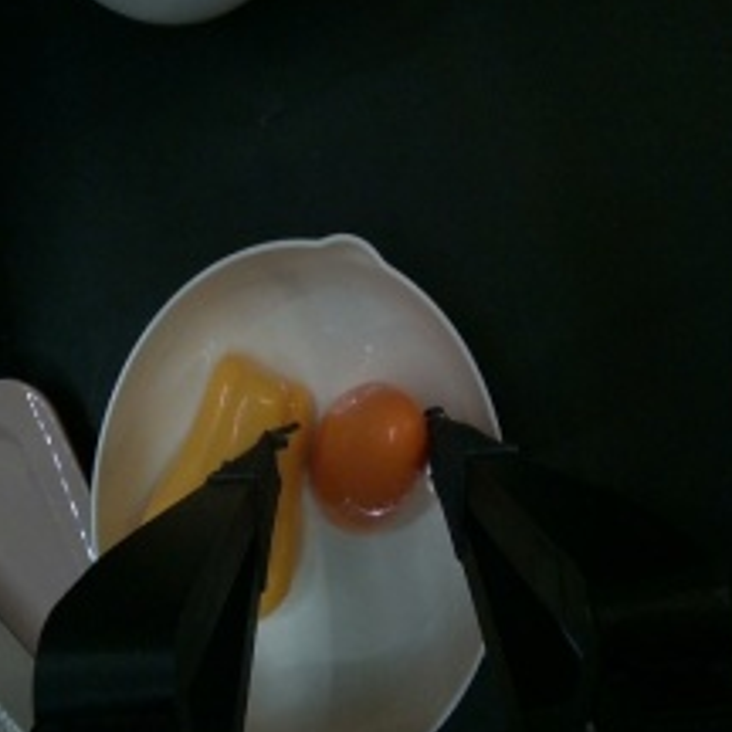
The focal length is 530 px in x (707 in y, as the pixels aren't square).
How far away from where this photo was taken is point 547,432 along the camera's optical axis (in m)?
0.179

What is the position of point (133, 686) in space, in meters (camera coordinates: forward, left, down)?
(0.068, 0.030, 0.031)

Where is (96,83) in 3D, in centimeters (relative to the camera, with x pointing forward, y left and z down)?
(16.9, 8.8, -7.0)

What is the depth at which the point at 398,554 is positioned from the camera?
16.7 centimetres

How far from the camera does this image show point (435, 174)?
6.82 inches

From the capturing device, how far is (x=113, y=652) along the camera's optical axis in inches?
2.68

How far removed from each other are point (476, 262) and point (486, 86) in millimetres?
42

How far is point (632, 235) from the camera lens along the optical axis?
6.91 inches

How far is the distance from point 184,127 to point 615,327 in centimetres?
14.9

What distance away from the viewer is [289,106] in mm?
171

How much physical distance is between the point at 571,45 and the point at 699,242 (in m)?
0.064

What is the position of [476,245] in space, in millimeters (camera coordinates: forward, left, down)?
(175, -36, -29)

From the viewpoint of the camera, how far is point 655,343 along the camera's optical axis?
0.583 ft

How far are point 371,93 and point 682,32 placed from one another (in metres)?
0.100

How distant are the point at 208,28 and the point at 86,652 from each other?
5.92 inches

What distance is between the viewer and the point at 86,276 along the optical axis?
17.3 cm

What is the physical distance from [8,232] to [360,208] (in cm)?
11.8

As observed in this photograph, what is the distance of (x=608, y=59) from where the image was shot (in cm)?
17.2
